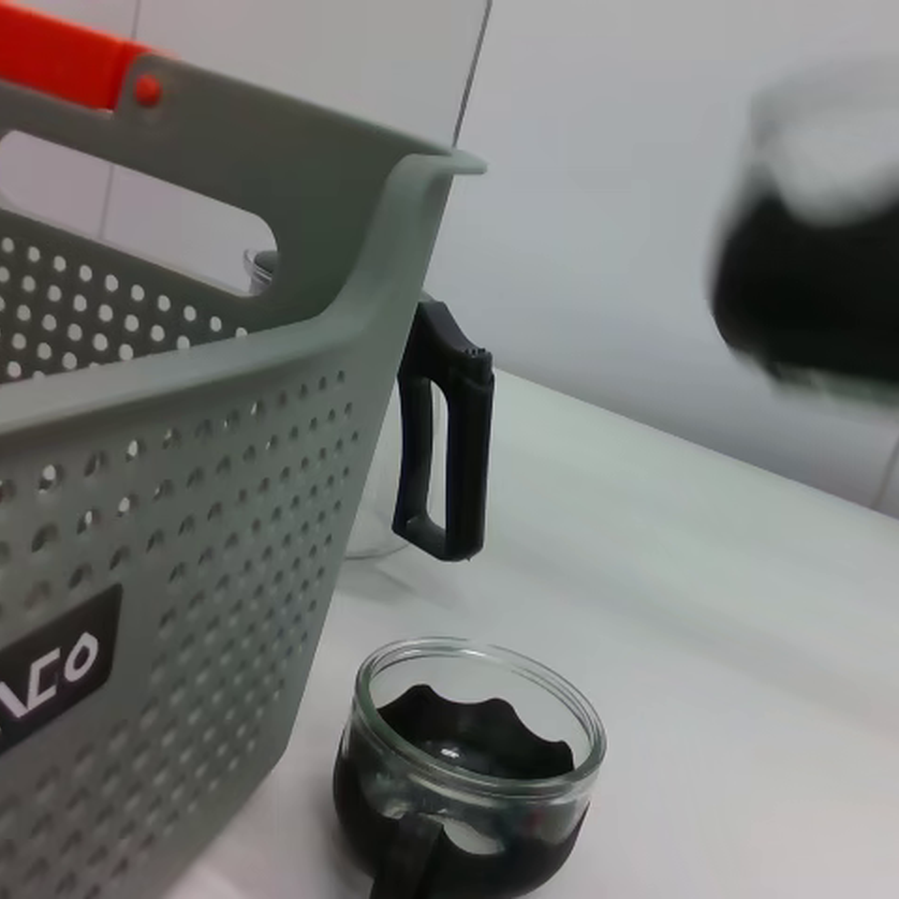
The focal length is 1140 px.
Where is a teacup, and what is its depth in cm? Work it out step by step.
Position in the image: (469, 776)
Endpoints: (334, 768), (598, 768)
Size in pixels = 598 - 334 = 264 px
Physical size ≈ 7.4 cm
Distance from the camera = focal length × physical size / size in pixels = 1140 × 7.4 / 264 = 32.0 cm
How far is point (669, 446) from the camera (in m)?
0.846
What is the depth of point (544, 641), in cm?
49.2
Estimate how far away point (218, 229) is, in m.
0.659
